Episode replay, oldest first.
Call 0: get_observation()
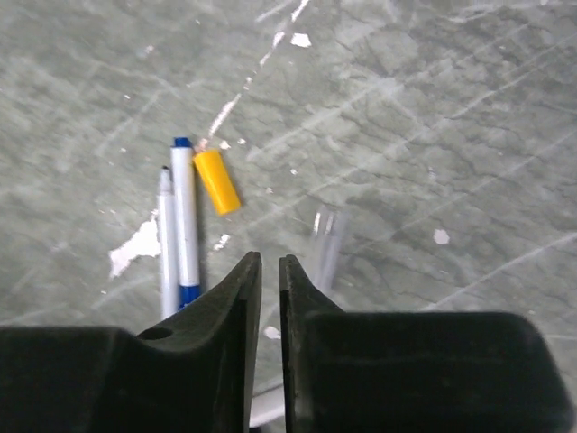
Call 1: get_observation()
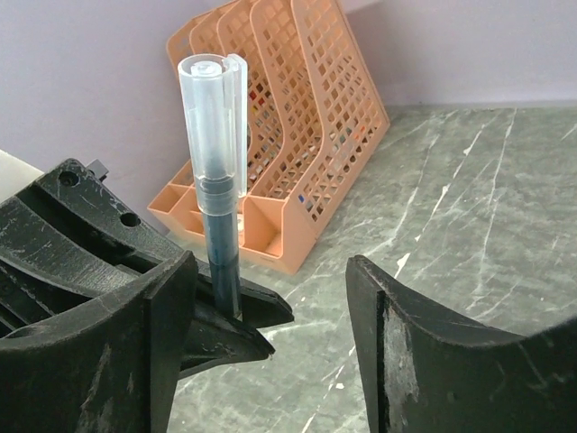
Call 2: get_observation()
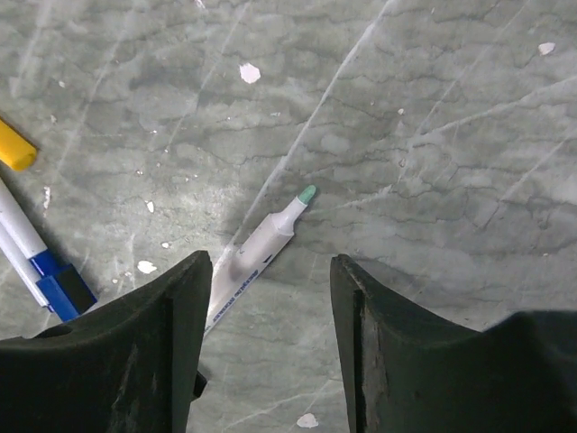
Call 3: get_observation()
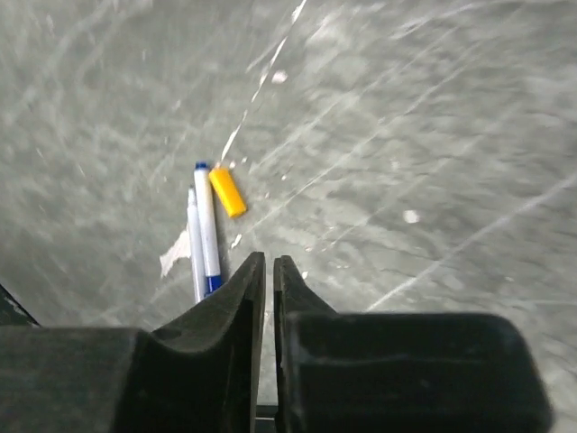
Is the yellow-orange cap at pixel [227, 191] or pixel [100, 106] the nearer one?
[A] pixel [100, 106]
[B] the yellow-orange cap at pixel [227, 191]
B
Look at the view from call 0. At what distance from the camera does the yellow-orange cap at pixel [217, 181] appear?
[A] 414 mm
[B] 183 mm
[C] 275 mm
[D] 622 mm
B
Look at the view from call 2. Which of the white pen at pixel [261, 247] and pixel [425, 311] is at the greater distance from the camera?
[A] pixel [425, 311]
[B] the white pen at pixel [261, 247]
B
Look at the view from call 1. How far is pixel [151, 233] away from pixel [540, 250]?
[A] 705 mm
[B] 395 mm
B
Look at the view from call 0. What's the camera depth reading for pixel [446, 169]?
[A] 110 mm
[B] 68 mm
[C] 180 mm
C
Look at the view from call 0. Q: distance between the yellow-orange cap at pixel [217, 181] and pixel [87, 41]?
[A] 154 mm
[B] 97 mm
B
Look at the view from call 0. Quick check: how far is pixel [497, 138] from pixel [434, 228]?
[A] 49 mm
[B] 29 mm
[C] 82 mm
A
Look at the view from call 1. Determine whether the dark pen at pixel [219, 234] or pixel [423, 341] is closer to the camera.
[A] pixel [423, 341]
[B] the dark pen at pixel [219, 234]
A
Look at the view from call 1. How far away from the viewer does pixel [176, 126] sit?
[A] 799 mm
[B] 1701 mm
A
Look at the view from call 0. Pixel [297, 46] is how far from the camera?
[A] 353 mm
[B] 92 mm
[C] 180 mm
C
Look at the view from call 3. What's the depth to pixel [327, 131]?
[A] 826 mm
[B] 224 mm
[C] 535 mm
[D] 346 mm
B
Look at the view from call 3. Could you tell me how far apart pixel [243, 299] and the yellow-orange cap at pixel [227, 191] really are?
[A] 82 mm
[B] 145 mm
B
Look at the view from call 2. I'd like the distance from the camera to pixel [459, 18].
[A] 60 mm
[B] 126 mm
B
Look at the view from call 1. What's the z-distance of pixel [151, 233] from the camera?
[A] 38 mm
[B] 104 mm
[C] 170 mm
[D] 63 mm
C
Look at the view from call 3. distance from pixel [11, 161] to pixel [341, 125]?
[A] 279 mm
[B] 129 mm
A
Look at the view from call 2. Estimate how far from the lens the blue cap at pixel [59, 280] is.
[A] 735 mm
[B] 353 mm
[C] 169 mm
C
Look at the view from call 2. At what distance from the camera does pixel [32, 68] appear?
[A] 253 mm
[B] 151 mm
B
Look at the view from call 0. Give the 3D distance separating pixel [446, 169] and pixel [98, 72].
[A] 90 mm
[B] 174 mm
B
